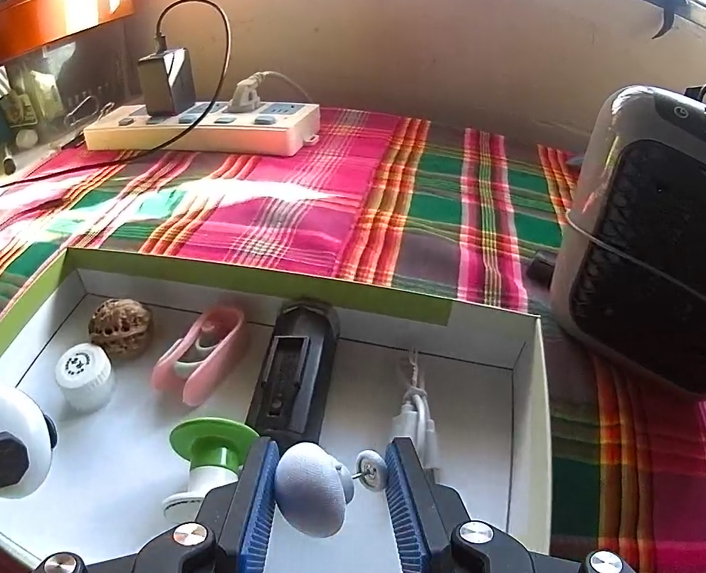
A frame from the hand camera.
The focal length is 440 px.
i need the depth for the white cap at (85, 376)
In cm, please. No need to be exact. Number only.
16
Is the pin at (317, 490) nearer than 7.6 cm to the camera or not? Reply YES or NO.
NO
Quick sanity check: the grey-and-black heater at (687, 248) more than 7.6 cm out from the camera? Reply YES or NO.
YES
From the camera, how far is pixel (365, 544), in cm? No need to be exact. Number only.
13
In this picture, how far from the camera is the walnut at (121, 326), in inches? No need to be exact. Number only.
7
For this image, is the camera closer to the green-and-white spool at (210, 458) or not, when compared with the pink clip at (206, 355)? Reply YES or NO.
YES
